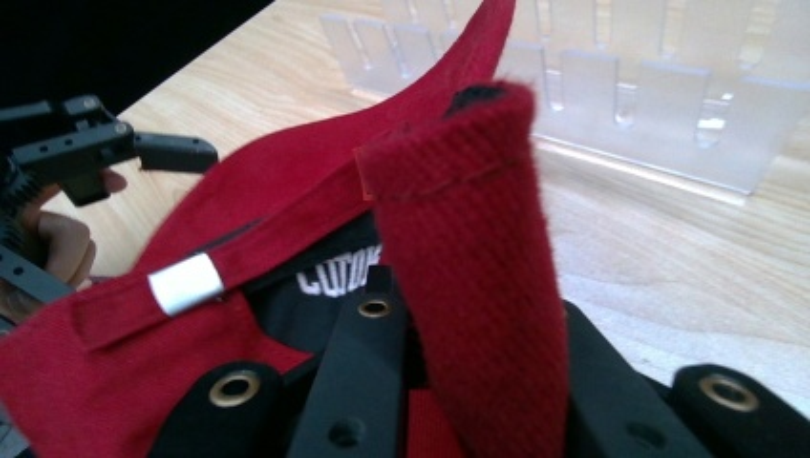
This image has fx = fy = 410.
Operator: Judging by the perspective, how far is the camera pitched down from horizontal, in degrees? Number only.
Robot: 51
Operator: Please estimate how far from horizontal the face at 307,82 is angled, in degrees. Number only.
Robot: 0
